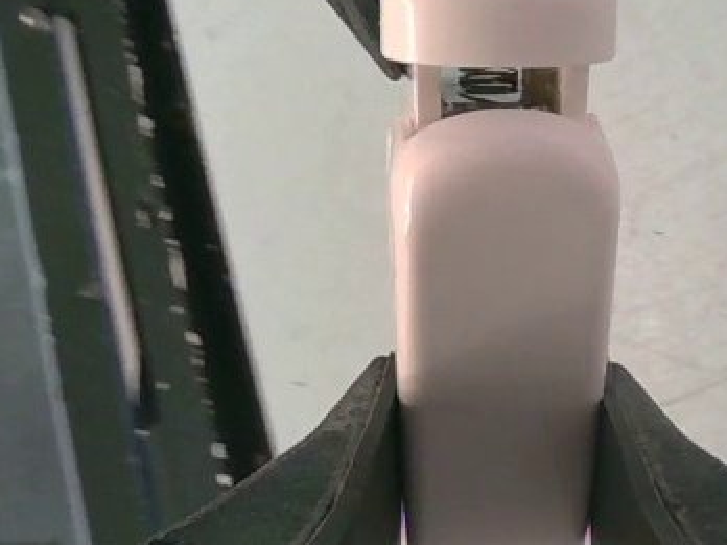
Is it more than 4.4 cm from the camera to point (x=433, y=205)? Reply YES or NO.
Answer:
YES
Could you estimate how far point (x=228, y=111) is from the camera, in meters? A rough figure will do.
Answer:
around 0.43 m
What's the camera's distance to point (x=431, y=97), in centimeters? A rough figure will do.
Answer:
around 12 cm
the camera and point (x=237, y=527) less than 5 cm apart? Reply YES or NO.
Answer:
NO
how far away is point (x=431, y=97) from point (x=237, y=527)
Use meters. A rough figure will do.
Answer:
around 0.06 m
